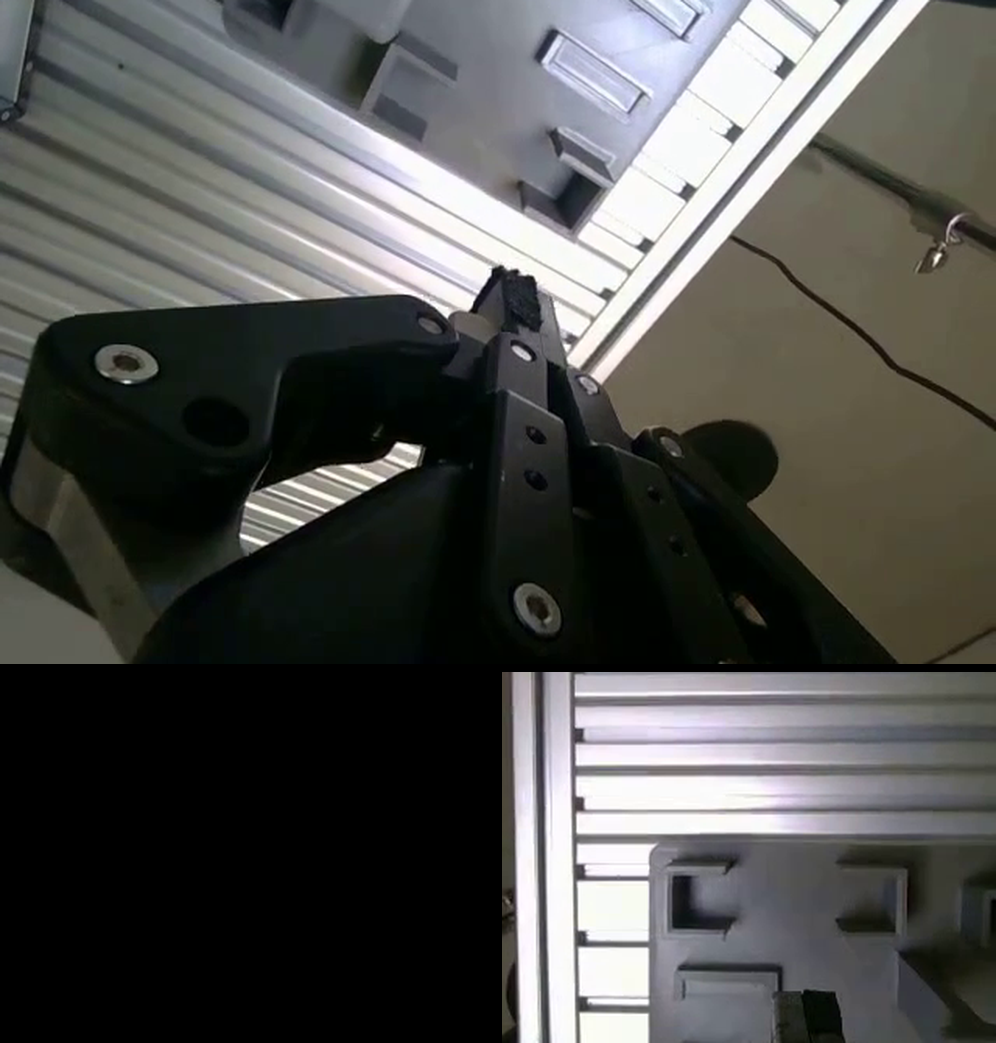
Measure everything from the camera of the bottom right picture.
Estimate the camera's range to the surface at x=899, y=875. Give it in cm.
32.4
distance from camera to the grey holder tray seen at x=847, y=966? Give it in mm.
367
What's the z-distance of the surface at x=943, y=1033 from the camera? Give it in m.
0.240
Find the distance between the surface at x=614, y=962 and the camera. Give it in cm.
38.0
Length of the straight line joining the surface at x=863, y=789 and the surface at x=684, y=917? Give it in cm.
12.5
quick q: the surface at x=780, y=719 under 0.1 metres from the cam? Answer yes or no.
No
